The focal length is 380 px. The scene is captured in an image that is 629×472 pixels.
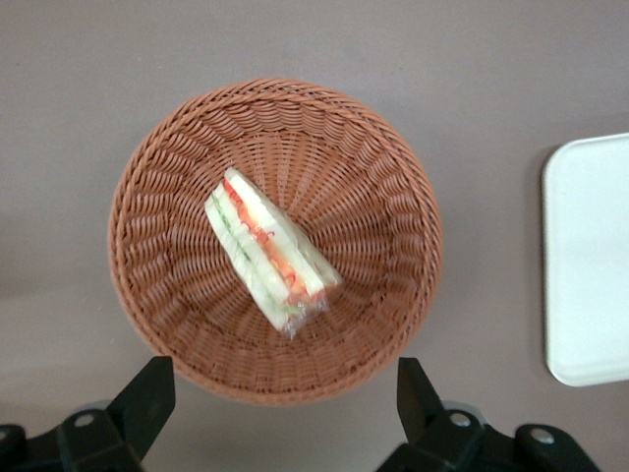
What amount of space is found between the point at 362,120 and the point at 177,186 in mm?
182

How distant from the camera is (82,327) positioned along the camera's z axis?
1.311 ft

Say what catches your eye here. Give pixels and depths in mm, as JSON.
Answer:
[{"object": "sandwich", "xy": [266, 246], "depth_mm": 291}, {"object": "basket", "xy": [148, 266], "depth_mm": 358}]

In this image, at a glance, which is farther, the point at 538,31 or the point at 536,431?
the point at 538,31

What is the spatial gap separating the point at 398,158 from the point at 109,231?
0.832ft

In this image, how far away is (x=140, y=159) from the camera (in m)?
0.32

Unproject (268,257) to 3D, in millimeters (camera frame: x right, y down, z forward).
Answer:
(-36, 12, 288)

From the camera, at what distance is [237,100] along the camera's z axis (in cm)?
30.5

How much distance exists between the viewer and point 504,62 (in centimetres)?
35.9

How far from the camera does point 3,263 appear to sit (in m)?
0.38

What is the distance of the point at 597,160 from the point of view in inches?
14.91

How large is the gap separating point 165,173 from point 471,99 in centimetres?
29.5

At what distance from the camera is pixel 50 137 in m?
0.36

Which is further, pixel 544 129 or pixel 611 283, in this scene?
pixel 611 283

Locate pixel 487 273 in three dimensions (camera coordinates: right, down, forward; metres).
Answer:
(0.180, 0.034, 0.400)

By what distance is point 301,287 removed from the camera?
26.6 cm

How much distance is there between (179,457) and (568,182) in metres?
0.52
